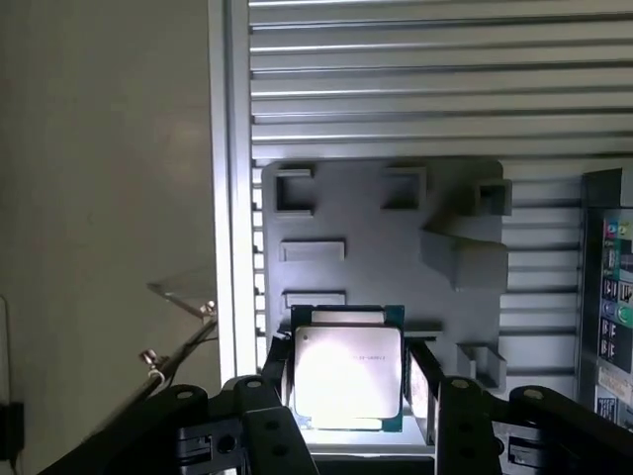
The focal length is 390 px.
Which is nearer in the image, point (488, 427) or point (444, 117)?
point (488, 427)

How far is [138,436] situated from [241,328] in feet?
0.963

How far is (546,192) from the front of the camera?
34.6 centimetres

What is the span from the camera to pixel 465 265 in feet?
0.704

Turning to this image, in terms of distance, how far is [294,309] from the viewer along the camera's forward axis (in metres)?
0.151

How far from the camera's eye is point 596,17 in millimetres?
335

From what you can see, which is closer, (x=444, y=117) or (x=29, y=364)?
(x=444, y=117)

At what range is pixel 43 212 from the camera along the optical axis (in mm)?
1191

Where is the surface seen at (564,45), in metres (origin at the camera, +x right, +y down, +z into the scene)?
(0.217, -0.172, 0.337)

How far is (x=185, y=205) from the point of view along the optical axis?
3.811ft

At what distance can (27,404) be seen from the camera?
1241 millimetres

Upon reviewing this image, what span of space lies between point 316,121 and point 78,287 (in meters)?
1.155

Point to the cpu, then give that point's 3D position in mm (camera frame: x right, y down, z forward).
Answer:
[349,372], at (12, 47, 140)

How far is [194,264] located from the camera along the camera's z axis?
1.170 meters

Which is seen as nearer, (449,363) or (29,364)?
(449,363)

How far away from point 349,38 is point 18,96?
4.199ft

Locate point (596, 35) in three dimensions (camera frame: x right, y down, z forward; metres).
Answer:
(0.245, -0.181, 0.337)

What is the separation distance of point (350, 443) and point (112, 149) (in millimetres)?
1126
